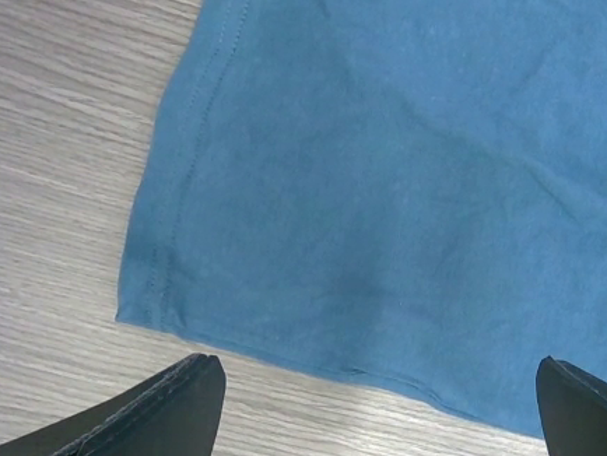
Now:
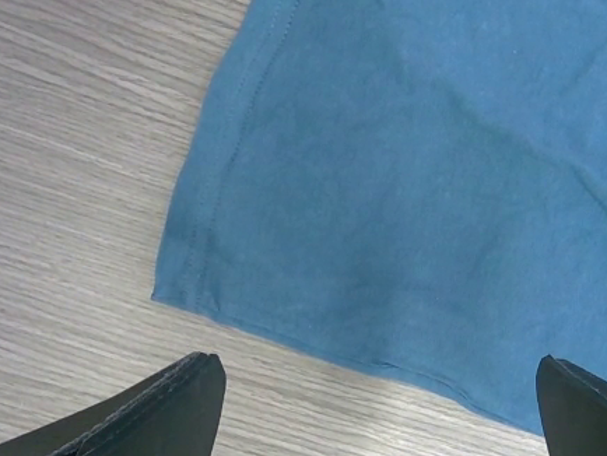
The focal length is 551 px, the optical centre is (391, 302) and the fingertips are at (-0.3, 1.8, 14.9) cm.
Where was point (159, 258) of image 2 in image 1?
[120, 278]
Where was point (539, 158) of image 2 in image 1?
[493, 159]
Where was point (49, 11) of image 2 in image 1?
out of view
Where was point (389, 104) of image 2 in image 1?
[342, 113]
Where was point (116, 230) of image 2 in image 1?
[75, 251]
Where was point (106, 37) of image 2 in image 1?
[53, 58]
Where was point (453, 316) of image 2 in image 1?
[418, 319]
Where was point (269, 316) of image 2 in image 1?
[235, 330]
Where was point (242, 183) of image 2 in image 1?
[200, 200]
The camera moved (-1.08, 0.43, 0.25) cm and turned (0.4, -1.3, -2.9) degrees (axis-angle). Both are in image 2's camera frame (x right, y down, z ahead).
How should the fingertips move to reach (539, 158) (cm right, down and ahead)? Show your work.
Same point in image 1: (493, 159)
Lens distortion: small
With the camera's turn undone = (493, 159) rotated by (-0.4, 1.3, 2.9) degrees = (513, 168)
Disparity in x = 513 - 539 = -26 px
Pixels from centre = 513 - 391 = 122 px
Depth = (focal length · move right - pixels from centre · move ahead) / disparity = (551 · (-1.08) - 122 · 0.25) / (-26) = (-595.08 - 30.5) / (-26) = -625.58 / (-26) = 24.1 cm
Right of the camera = (x - centre x) · depth / focal length = (539 - 391) · 24.1 / 551 = 6.5 cm
Down from the camera = (y - centre y) · depth / focal length = (158 - 302) · 24.1 / 551 = -6.3 cm
From the fingertips = (right, down, depth) - fingertips = (6.5, -6.3, 24.1) - (-0.3, 1.8, 14.9) = (6.8, -8.1, 9.2) cm
If I closed now, would that point be between the fingertips? no
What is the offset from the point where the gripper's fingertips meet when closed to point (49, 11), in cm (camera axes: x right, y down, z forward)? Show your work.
Same point in image 1: out of view, so can't triangulate
Depth ≈ 22.2 cm
Right of the camera ≈ -14.0 cm
Down from the camera ≈ -11.9 cm
From the fingertips = (right, down, depth) - fingertips = (-14.0, -11.9, 22.2) - (-0.3, 1.8, 14.9) = (-13.7, -13.7, 7.3) cm
If I closed now, would that point be between the fingertips? no
